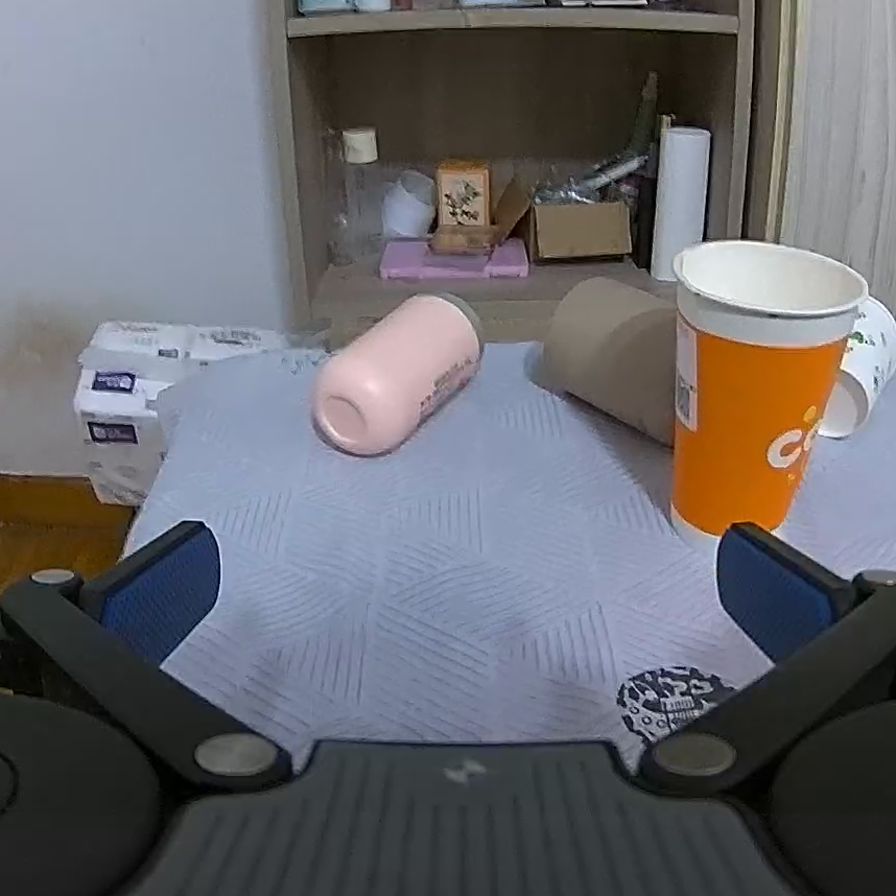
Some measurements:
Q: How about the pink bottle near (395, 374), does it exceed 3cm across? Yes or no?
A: Yes
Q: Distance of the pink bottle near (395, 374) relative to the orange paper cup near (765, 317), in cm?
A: 20.8cm
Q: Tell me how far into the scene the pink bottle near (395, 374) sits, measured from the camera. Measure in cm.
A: 42.6cm
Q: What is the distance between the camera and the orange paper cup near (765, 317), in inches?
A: 11.4in
